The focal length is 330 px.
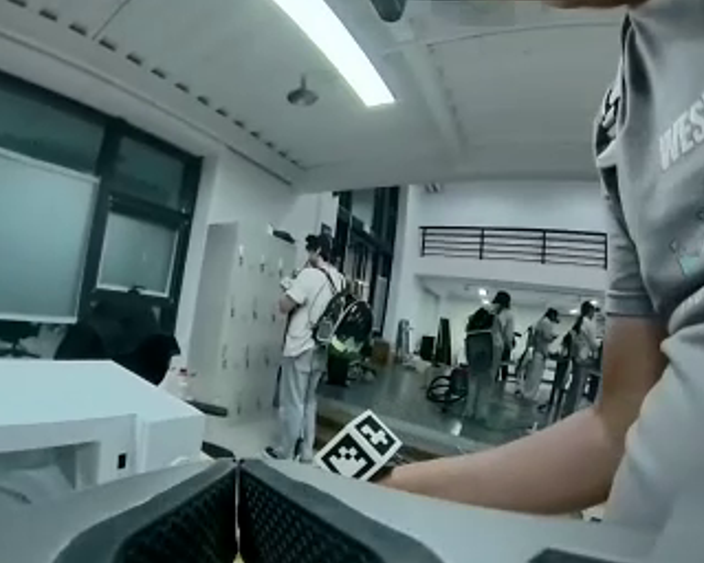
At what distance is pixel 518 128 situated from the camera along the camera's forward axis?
2894 millimetres

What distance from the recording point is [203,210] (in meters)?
3.031

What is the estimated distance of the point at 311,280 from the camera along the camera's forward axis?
7.678 feet

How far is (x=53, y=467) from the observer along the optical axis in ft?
1.207

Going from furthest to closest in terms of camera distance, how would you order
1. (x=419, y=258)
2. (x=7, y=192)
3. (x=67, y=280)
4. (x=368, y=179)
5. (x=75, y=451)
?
(x=419, y=258) → (x=368, y=179) → (x=67, y=280) → (x=7, y=192) → (x=75, y=451)

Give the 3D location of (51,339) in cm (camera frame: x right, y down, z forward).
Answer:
(-240.2, 47.6, 193.1)

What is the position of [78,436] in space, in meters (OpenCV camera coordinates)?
(-0.298, 0.181, 0.264)

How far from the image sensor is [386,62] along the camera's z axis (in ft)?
7.362

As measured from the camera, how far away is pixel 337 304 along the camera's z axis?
2.315 meters

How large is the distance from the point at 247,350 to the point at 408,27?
279.8cm

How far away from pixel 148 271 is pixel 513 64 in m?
3.451

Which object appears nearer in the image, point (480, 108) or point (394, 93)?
point (394, 93)

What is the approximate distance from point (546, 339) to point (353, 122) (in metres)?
4.852

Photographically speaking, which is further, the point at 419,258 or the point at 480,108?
the point at 419,258

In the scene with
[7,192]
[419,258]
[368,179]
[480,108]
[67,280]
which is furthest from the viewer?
[419,258]

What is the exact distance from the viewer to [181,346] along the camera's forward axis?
2892 mm

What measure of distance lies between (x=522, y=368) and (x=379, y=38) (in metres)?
5.789

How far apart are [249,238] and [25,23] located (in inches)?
98.68

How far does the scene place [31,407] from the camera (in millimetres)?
247

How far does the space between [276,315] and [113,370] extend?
2.875 metres

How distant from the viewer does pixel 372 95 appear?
2077 millimetres

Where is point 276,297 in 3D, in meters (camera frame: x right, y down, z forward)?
(-0.758, 0.167, 3.313)

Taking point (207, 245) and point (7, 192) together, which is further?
point (207, 245)
